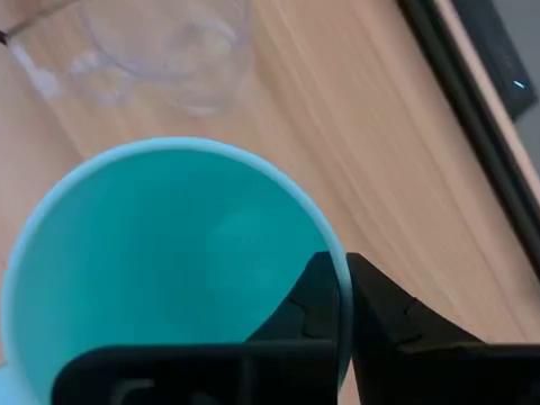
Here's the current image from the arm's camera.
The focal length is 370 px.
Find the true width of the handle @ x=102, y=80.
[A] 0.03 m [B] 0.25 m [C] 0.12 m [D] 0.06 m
[A]
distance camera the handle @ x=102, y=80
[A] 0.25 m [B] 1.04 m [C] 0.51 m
[A]
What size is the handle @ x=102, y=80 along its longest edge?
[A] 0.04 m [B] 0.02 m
[A]
